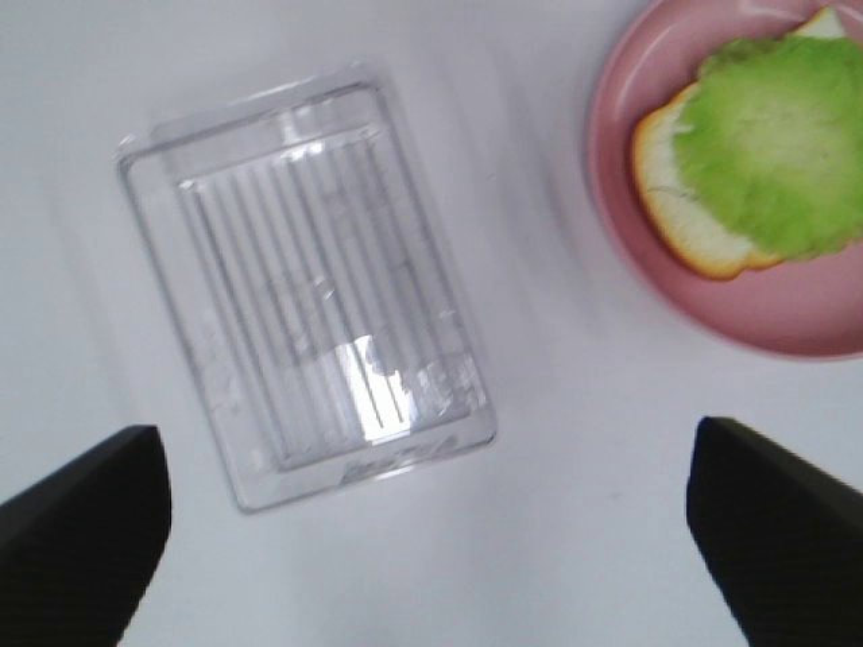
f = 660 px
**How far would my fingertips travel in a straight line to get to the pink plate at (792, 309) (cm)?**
My estimate: 30.3 cm.

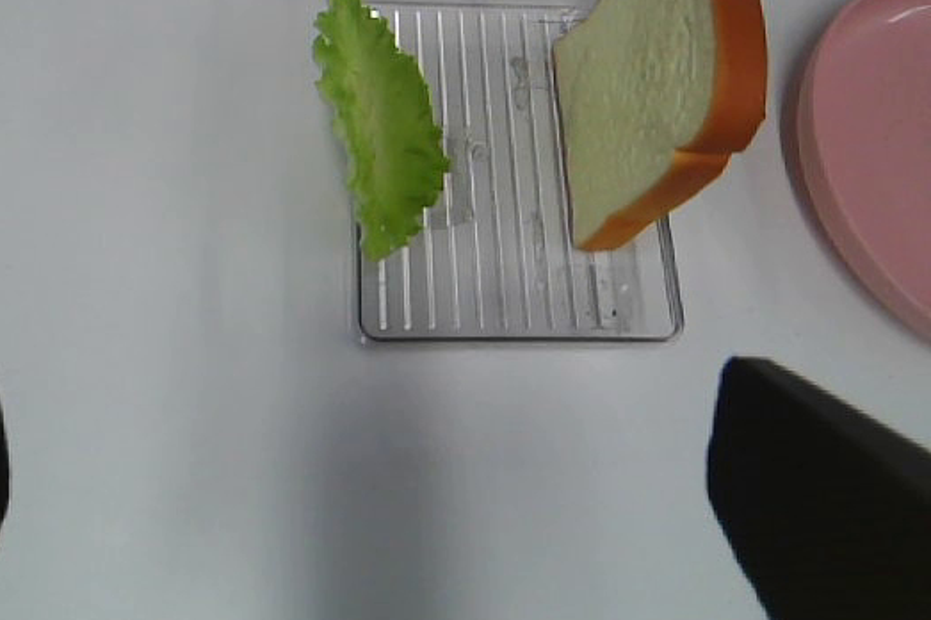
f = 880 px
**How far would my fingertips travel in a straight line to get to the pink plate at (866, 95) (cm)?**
My estimate: 42.0 cm.

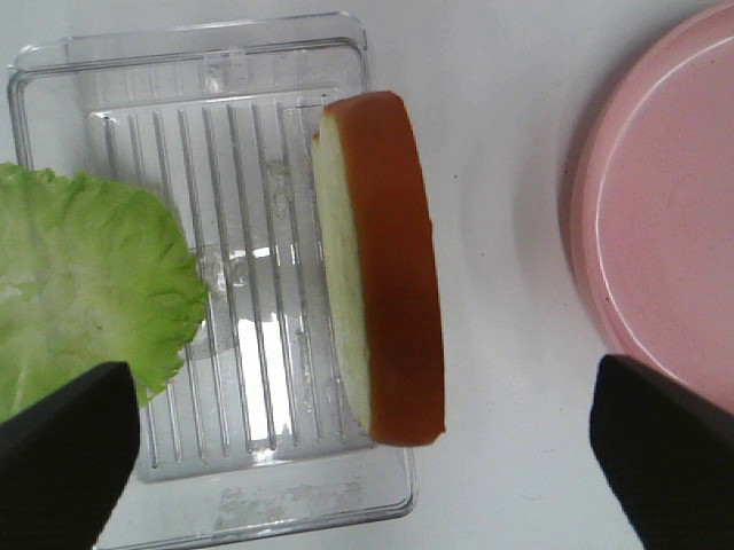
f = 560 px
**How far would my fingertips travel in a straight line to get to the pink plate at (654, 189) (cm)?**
My estimate: 21.2 cm.

